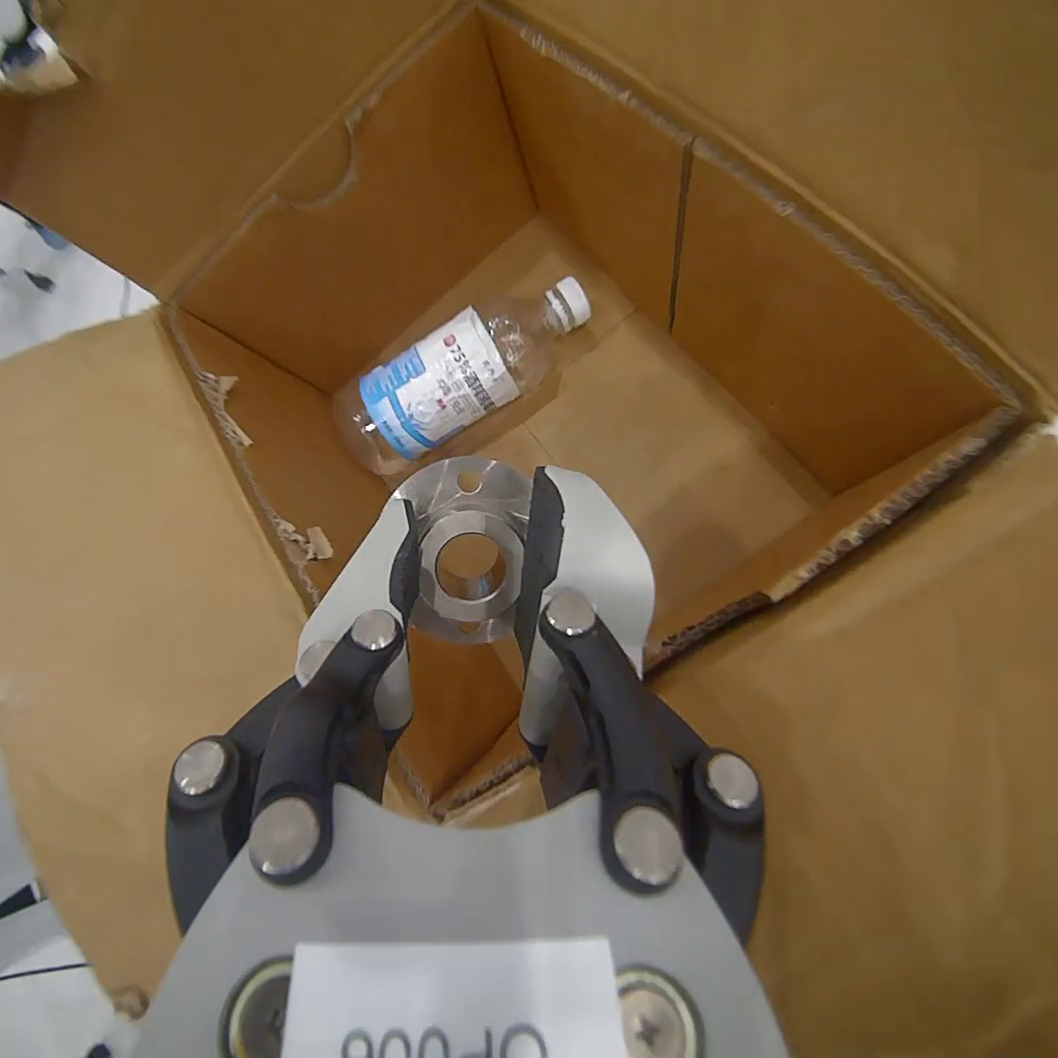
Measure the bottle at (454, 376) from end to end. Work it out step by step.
Actual size: about 18.3 cm
Endpoints: (346, 444), (585, 295)
Apparent size = sqrt((585 - 346)^2 + (444 - 295)^2) = 282 px
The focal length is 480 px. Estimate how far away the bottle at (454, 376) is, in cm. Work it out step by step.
Distance = focal length * actual size / apparent size = 480 * 18.3 / 282 = 31.1 cm
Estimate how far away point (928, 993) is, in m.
0.077
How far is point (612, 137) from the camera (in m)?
0.216
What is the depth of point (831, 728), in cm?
11.6
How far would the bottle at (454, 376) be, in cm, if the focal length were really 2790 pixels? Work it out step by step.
Distance = focal length * actual size / apparent size = 2790 * 18.3 / 282 = 181.1 cm
